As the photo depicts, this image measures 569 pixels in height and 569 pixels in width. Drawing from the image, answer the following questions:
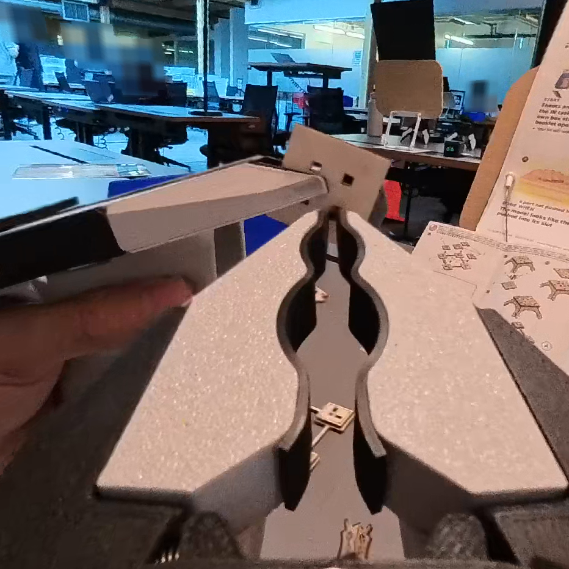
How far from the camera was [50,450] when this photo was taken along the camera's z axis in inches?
2.90

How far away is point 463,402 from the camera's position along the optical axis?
7.4 centimetres

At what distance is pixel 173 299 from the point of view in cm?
16.1

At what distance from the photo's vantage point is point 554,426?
0.227 feet

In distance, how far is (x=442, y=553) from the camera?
0.06 metres

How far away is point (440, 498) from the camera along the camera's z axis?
6.5 cm

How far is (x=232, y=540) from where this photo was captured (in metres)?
0.06

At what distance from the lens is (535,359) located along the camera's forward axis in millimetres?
80

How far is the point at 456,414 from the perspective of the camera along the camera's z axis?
7.3cm
